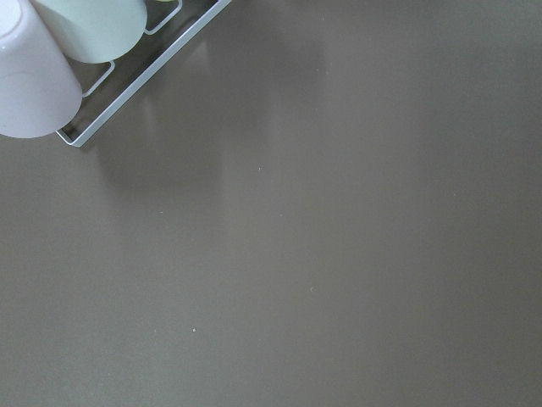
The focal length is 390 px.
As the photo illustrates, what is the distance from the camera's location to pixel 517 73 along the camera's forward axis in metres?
0.365

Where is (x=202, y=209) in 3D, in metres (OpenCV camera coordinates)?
(-0.066, 0.004, 0.381)

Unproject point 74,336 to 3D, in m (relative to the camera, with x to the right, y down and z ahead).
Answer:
(-0.193, 0.128, 0.386)

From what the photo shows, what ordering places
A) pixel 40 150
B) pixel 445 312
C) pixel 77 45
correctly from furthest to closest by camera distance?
pixel 40 150 > pixel 445 312 > pixel 77 45

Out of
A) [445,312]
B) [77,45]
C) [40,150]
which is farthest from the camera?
[40,150]

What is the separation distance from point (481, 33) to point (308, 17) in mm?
163

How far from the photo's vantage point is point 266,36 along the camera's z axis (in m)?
0.382

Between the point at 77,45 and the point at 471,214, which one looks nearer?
the point at 77,45

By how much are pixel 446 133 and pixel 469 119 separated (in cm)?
2.4

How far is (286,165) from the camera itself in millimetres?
377

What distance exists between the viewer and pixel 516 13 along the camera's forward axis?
0.367 m

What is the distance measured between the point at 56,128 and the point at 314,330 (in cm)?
28.1

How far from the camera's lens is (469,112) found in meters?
0.367

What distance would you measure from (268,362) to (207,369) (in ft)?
0.193

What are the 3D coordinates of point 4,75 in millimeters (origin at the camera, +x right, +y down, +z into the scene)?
(-172, -84, 252)

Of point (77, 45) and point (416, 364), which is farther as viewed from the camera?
point (416, 364)

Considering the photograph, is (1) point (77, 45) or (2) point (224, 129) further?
(2) point (224, 129)

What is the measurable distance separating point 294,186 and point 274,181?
0.019m

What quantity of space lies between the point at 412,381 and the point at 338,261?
13.0 cm

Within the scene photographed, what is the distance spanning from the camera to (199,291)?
14.93 inches

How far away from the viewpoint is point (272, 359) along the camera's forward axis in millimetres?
373

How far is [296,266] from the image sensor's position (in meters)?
0.374

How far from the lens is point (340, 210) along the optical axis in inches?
14.67
